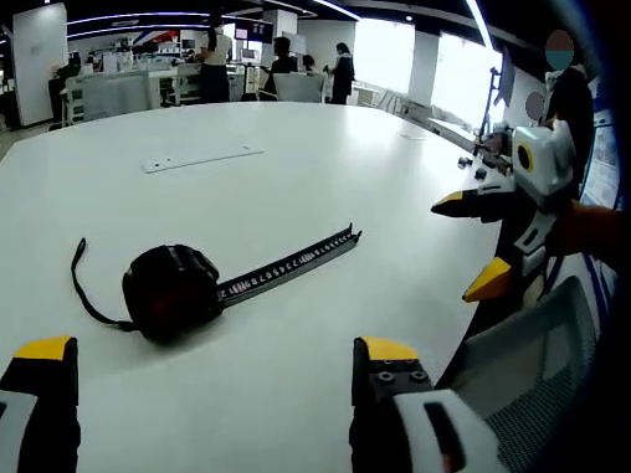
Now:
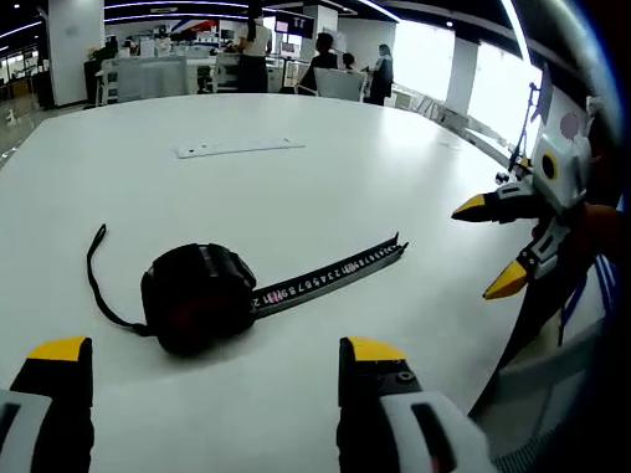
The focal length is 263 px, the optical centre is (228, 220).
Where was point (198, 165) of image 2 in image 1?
[165, 178]
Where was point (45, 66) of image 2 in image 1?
[10, 86]
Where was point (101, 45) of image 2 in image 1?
[64, 62]
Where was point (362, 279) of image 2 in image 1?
[318, 268]
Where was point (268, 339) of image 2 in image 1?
[237, 325]
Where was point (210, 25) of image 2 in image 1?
[171, 35]
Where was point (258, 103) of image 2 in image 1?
[221, 113]
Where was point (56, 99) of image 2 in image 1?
[22, 119]
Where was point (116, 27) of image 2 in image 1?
[78, 43]
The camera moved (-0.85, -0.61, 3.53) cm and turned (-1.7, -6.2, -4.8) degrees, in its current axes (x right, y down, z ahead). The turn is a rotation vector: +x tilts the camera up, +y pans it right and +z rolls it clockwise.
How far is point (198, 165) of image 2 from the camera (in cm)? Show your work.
Match in image 1: (165, 178)
Lens distortion: small
Without the rotation = (165, 178) rotated by (1.7, 6.2, 4.8) degrees = (198, 167)
Shift in y = 167 - 165 = 2 px, too small to triangulate
Depth by eye ≈ 46.4 cm
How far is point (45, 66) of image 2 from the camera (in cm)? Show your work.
Match in image 1: (10, 86)
Lens distortion: too large to triangulate
Depth by eye ≈ 375.7 cm
